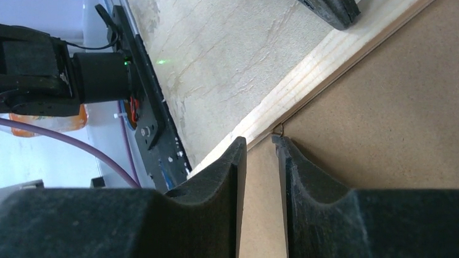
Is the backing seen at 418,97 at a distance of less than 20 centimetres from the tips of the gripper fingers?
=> yes
